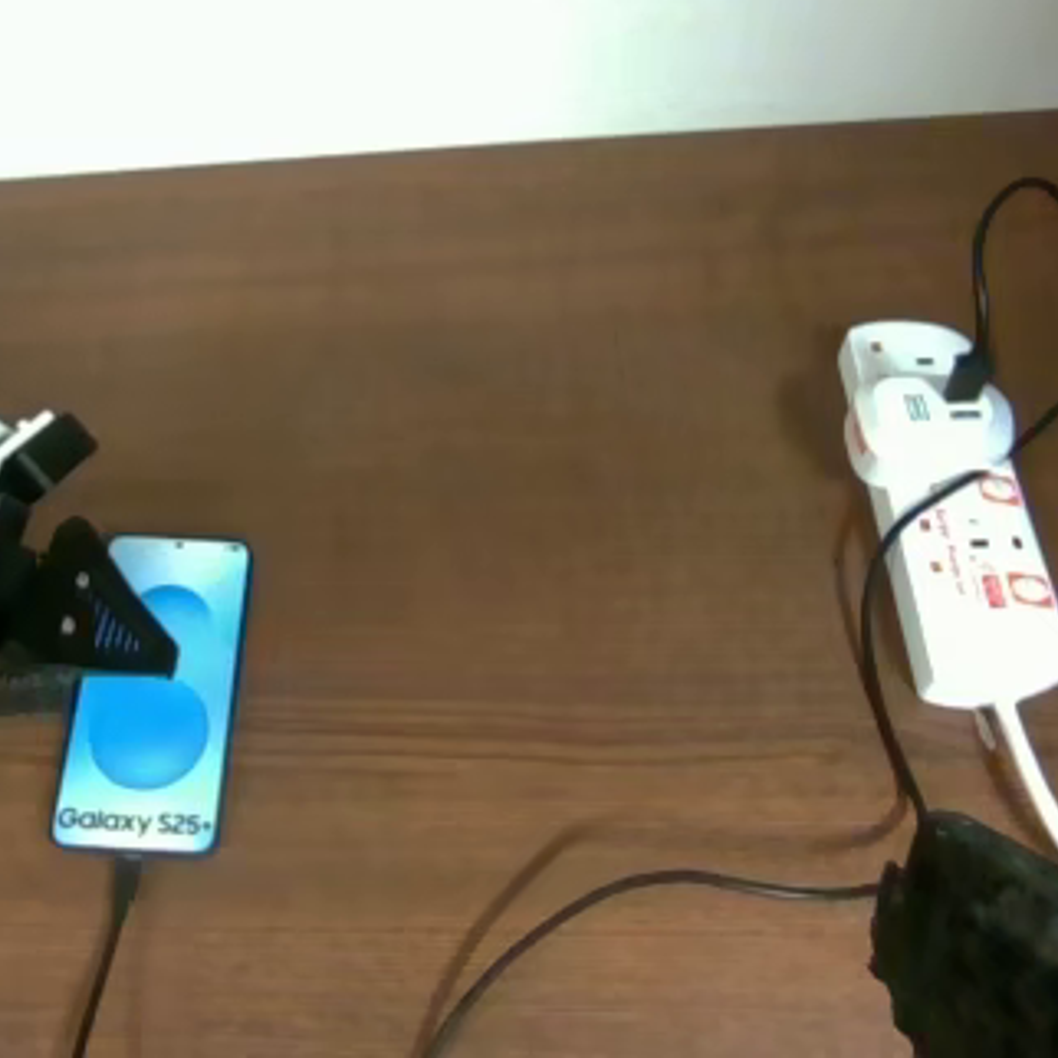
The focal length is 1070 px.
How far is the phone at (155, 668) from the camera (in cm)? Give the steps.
Physical size ≈ 15.5 cm
Opposite edges: (133, 851), (172, 541)
Apparent size = √((172 − 133)² + (851 − 541)²) = 312 px
Depth = focal length × physical size / apparent size = 1070 × 15.5 / 312 = 53.2 cm
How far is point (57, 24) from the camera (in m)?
0.647
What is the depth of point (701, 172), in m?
0.688
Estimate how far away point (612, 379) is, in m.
0.603
